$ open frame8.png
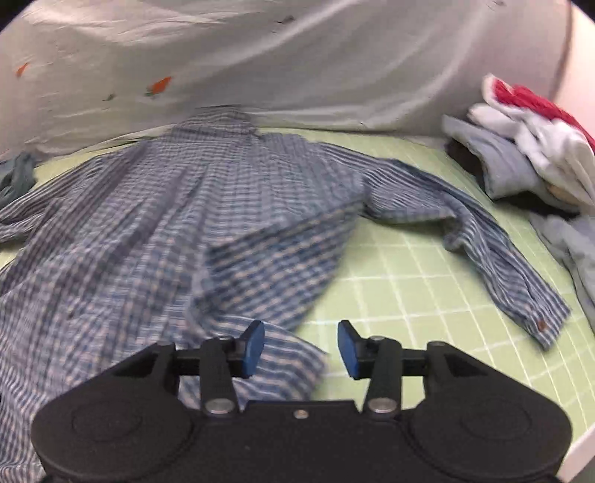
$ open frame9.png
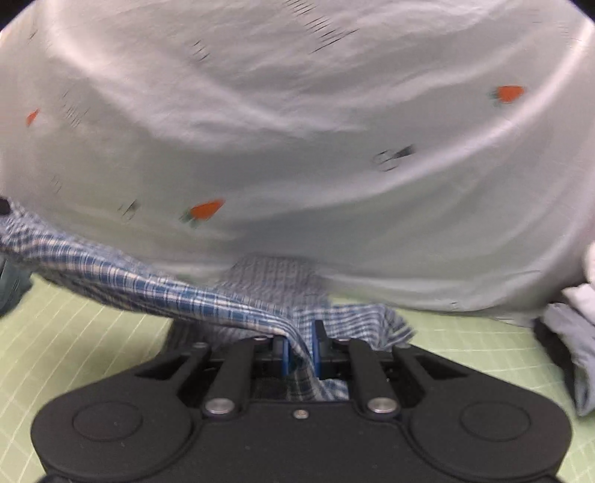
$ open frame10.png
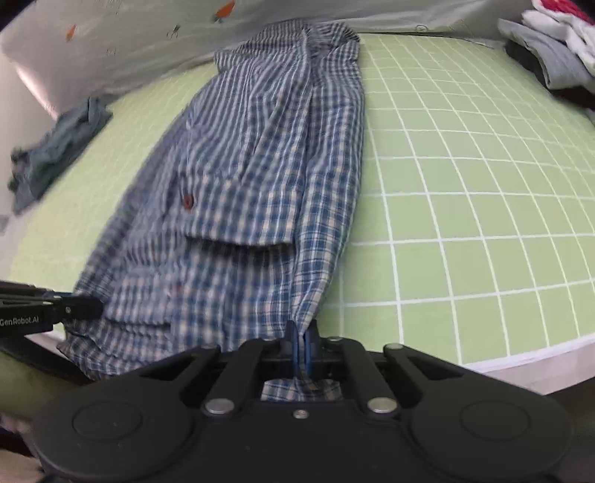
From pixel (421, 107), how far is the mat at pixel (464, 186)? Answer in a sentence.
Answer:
It comes to 15.1 centimeters.
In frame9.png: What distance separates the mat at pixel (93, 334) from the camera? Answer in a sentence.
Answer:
Its depth is about 28.7 centimeters.
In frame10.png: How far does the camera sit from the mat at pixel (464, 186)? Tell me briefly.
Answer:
Maybe 23.2 centimeters.
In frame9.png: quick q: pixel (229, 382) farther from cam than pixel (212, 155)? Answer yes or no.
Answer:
no
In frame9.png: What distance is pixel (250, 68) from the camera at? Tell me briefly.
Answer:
Close to 29.9 centimeters.
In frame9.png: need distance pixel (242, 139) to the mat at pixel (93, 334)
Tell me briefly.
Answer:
Around 33.8 centimeters, point to point.
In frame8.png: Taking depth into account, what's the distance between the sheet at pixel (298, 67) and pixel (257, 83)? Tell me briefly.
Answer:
About 8.4 centimeters apart.
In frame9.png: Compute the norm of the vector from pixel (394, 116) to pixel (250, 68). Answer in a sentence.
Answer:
It's about 20.0 centimeters.
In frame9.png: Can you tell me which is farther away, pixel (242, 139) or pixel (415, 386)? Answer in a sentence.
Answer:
Pixel (242, 139) is farther.
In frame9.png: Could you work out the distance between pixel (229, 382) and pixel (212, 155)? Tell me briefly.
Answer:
About 35.1 centimeters apart.
